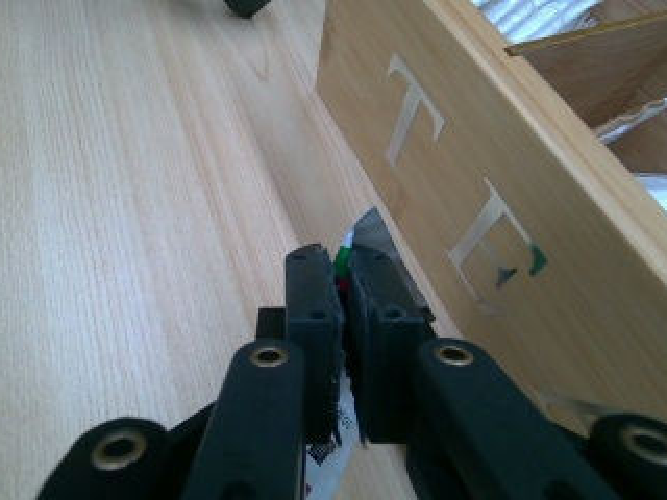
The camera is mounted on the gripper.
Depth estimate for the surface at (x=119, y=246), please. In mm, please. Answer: about 155 millimeters
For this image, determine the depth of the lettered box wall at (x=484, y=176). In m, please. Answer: about 0.124 meters
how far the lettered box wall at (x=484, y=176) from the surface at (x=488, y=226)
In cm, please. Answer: about 1.4 centimeters
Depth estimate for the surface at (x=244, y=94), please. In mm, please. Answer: about 199 millimeters
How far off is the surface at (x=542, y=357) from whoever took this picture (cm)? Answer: about 12.5 centimeters
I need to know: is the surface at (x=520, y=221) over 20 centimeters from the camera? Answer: no
